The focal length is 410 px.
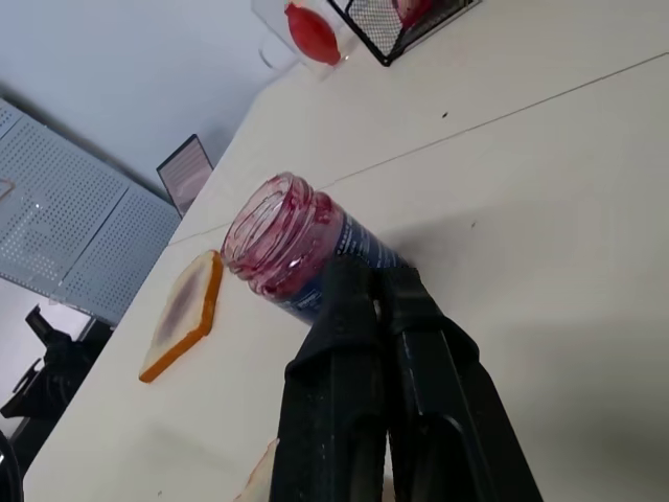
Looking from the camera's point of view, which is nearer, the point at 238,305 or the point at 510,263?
the point at 510,263

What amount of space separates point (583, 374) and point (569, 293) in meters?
0.031

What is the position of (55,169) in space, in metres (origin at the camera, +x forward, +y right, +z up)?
(1.364, -0.915, 0.278)

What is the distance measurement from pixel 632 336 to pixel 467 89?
20.2 cm

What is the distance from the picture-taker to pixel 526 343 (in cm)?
14.8

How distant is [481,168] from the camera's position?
22.0 cm

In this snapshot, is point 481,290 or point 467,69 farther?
point 467,69

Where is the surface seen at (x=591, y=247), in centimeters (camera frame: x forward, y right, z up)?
(15.0, 9.6, 0.2)

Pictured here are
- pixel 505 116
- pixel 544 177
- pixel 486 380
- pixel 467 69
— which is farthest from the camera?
pixel 467 69

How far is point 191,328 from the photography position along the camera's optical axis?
1.214 feet

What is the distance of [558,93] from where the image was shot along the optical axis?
8.22 inches

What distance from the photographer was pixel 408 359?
6.4 cm

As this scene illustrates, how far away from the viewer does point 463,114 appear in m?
0.262

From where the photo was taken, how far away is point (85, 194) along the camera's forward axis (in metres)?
1.413

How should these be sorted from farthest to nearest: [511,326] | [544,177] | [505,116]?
1. [505,116]
2. [544,177]
3. [511,326]

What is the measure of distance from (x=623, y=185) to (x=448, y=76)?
18.4 centimetres

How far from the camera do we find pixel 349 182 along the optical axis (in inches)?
12.90

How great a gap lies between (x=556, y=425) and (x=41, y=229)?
158.3cm

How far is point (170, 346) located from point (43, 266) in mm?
1237

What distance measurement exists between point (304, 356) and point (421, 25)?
0.403 m

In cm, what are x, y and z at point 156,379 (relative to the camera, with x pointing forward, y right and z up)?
(40.0, -16.9, -12.3)

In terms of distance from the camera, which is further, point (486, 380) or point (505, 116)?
point (505, 116)

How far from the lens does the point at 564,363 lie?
0.135 m
